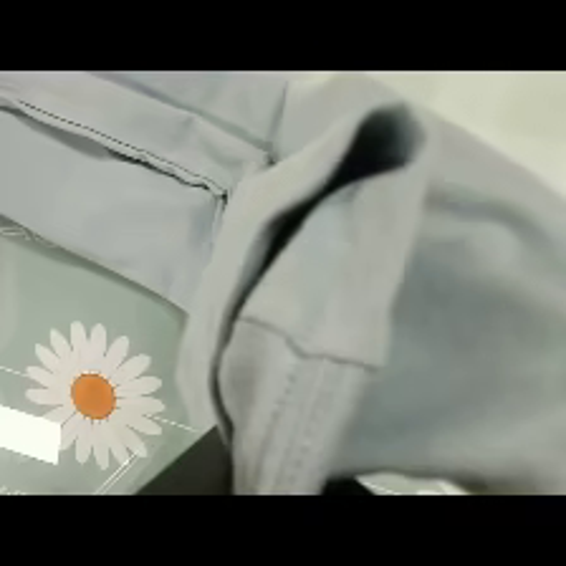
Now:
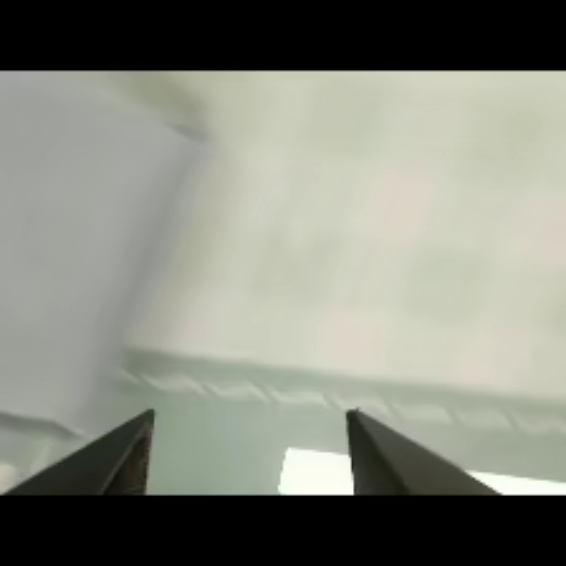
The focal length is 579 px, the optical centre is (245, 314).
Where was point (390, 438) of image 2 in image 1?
on the gripper
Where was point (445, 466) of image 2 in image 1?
on the gripper
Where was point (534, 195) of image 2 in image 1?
out of view
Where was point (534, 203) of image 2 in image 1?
out of view
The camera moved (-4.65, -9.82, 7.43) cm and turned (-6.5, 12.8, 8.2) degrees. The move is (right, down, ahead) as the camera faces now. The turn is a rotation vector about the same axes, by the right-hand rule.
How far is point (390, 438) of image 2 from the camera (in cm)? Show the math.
Match in image 1: it moves with the camera, so can't triangulate
Depth ≈ 16.8 cm
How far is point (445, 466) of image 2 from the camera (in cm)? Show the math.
Match in image 1: it moves with the camera, so can't triangulate
Depth ≈ 14.9 cm
